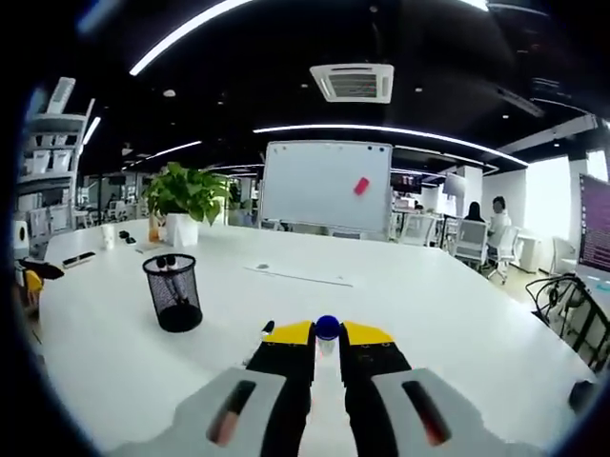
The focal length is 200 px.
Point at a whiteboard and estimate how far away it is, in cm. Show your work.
Pixel: (312, 176)
Opposite edges: (324, 225), (330, 141)
Span in pixels = sqrt((330 - 324)**2 + (225 - 141)**2) = 84 px
Physical span ~ 58.2 cm
Distance from the camera = focal length * physical span / span in pixels = 200 * 58.2 / 84 = 138.6 cm
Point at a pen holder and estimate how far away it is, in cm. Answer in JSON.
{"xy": [170, 271], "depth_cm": 20.4}
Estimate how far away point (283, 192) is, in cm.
139.3
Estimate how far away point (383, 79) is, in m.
1.779
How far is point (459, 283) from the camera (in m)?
0.462
